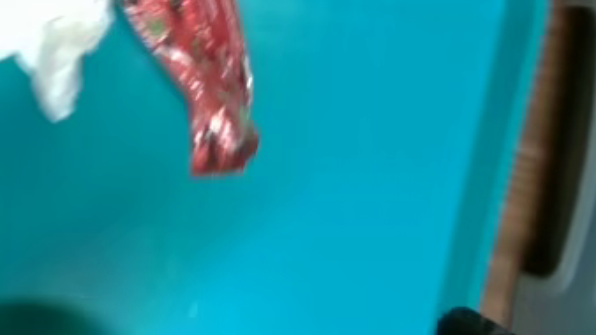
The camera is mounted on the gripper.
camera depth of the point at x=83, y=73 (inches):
10.4
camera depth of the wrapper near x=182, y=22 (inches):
10.0
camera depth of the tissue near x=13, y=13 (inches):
8.8
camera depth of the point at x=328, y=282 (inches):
12.9
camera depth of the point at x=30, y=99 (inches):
10.2
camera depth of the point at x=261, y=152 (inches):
11.8
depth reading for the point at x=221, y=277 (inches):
12.1
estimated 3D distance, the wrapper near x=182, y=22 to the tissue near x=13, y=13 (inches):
2.9
